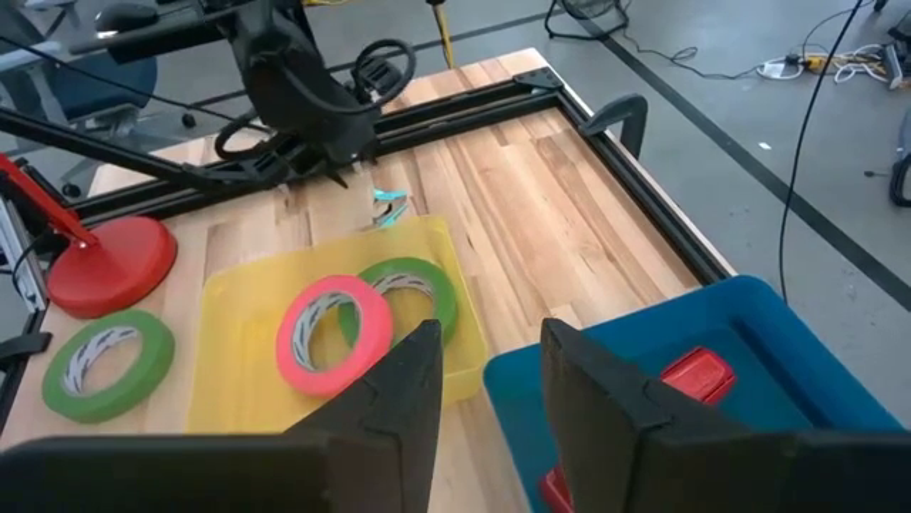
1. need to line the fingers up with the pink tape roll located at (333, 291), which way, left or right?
left
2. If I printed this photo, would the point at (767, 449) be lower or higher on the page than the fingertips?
lower
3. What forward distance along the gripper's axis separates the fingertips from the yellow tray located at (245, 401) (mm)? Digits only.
277
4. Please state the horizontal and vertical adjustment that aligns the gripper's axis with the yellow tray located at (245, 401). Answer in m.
0.213 to the left and 0.232 down
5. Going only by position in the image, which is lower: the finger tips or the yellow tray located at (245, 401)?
the yellow tray located at (245, 401)
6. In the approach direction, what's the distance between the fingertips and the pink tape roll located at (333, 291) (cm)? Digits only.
32.3
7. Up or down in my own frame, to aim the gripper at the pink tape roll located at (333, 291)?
down
